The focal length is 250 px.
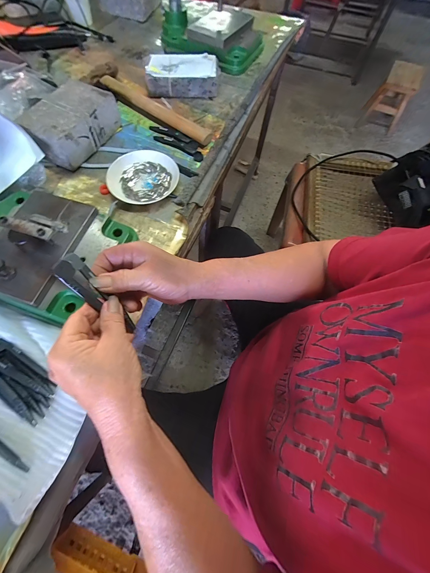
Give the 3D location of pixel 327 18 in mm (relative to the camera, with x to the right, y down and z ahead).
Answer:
(673, -1605, 1362)

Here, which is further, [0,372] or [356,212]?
[356,212]

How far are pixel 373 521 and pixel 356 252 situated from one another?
225 mm

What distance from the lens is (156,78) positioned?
1.536ft

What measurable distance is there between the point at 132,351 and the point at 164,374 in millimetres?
641

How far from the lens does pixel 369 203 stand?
24.60 inches

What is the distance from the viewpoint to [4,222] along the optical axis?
0.291m

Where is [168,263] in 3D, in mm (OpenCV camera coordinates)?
(-48, -25, 252)

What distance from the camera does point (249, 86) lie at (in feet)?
1.692

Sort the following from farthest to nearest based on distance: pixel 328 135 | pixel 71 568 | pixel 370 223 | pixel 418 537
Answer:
pixel 328 135 > pixel 370 223 > pixel 71 568 > pixel 418 537

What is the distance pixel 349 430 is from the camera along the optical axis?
7.88 inches

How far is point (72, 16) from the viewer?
1.815ft

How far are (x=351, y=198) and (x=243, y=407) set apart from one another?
570 millimetres

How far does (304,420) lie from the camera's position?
234 mm

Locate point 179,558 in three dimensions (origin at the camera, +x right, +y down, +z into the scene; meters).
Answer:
(-0.026, 0.190, 0.193)

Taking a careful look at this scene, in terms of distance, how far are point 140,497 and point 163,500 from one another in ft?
0.055

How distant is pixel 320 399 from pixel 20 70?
27.30 inches

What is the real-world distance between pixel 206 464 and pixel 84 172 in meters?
0.502

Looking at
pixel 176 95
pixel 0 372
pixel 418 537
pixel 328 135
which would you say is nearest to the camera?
pixel 418 537

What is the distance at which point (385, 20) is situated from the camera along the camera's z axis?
4.020 feet

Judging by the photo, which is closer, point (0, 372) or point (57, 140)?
point (0, 372)

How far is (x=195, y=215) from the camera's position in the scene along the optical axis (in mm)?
416
